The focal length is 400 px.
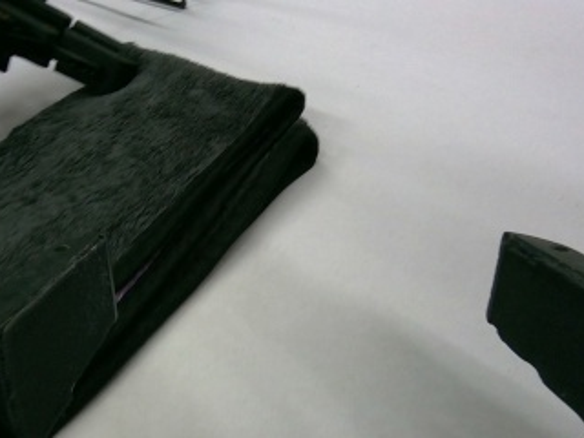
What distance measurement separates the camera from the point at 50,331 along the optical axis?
0.064m

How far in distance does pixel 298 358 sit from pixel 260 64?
177mm

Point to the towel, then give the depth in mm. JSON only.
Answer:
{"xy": [61, 183], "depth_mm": 174}

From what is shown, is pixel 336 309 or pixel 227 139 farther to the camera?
pixel 227 139

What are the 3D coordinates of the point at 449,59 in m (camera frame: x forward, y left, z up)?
(0.214, -0.083, 0.084)

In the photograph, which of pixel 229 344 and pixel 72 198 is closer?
pixel 229 344

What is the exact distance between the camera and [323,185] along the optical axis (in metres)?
0.176

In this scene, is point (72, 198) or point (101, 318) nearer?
point (101, 318)

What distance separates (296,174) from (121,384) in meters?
0.110

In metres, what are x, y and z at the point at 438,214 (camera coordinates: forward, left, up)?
(0.158, -0.057, 0.002)

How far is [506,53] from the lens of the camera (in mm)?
209

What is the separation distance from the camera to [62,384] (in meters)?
0.068

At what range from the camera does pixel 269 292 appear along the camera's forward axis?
0.149 metres

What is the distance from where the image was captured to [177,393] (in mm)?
131

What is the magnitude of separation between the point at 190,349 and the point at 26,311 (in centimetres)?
8.8

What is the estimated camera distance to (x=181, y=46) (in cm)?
26.9

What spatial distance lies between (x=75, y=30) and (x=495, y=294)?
0.236 metres

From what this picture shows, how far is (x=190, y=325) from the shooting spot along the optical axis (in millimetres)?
145
